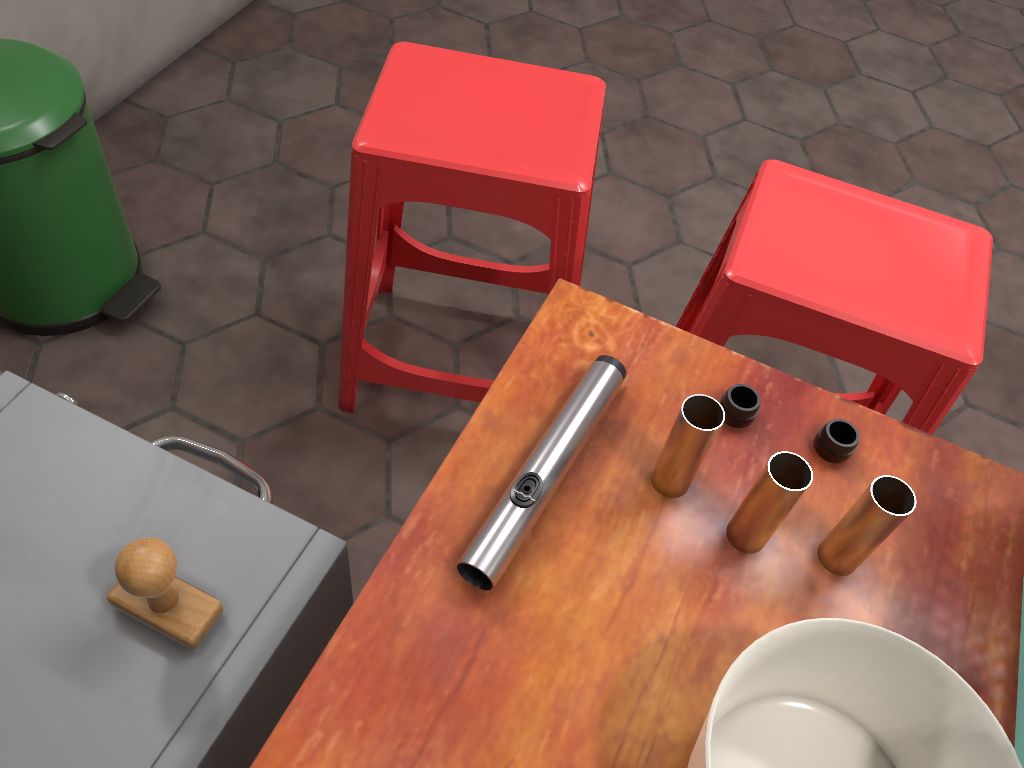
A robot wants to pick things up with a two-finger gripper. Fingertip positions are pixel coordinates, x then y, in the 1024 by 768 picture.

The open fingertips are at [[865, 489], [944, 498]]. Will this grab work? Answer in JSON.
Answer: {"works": false, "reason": "misses"}

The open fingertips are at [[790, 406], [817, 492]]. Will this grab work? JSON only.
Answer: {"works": false, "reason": "slips"}

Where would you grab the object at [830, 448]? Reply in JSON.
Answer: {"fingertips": [[799, 425], [866, 469]]}

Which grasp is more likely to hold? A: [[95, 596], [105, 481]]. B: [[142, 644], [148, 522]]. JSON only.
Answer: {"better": "B", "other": "misses"}

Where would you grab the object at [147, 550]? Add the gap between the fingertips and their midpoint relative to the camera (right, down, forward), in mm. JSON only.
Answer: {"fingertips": [[106, 605], [198, 556]], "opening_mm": 53, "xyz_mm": [-202, 111, 502]}

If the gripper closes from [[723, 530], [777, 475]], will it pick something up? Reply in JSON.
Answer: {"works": true}

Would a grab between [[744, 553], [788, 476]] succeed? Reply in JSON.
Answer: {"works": true}

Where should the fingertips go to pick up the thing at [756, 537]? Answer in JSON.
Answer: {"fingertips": [[737, 478], [780, 541]]}

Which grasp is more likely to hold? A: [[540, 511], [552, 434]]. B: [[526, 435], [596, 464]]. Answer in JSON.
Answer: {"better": "B", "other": "too_narrow"}

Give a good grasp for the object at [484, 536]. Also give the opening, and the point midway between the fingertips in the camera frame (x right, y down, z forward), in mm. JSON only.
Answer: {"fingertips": [[514, 450], [582, 487]], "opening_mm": 44, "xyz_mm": [20, 48, 502]}

